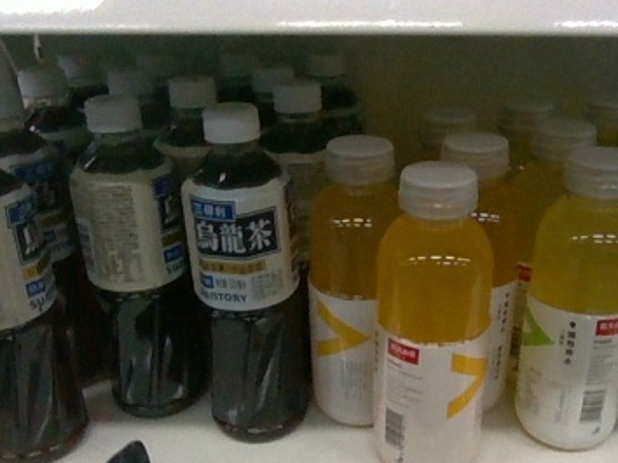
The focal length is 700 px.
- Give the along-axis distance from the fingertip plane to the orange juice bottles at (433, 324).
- 23.5 centimeters.
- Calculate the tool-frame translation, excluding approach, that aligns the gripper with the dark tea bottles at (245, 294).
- 8.5 centimeters to the left; 12.4 centimeters down.
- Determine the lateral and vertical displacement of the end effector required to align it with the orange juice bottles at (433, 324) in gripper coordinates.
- 1.9 centimeters to the right; 12.3 centimeters down.
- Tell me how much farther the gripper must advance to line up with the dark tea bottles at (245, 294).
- 26.8 centimeters.
